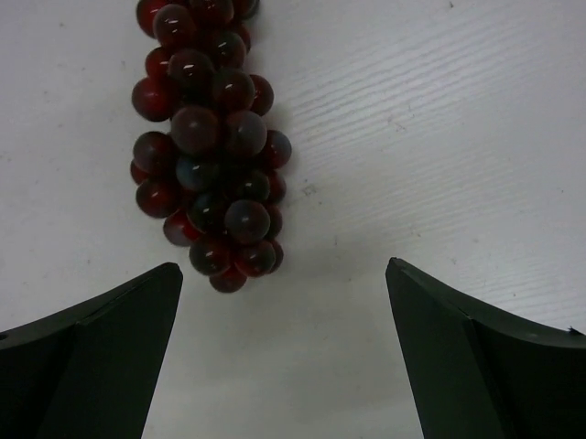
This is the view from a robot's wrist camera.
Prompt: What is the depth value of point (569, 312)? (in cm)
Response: 19.9 centimeters from the camera.

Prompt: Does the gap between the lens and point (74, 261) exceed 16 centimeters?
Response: Yes.

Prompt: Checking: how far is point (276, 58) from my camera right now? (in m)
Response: Around 0.208 meters.

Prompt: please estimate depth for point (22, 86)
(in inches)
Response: About 9.1 inches from the camera.

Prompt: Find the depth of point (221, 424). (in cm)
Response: Looks like 23.6 centimeters.

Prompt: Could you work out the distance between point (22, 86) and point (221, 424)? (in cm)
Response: Around 25.7 centimeters, point to point.

